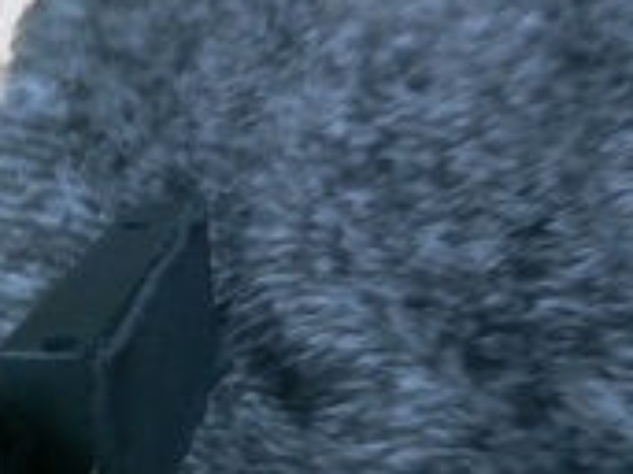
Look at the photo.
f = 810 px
From the lens, pixel 297,168 is about 0.150 m away.
Seen from the camera, pixel 86,390 lies at a depth of 0.067 m.
The distance between the lens and pixel 83,375 is 0.067 m.
Between pixel 27,438 and pixel 231,135, the nearer to the camera turns out to be pixel 27,438.
The distance between the lens and pixel 331,220 is 0.145 m.
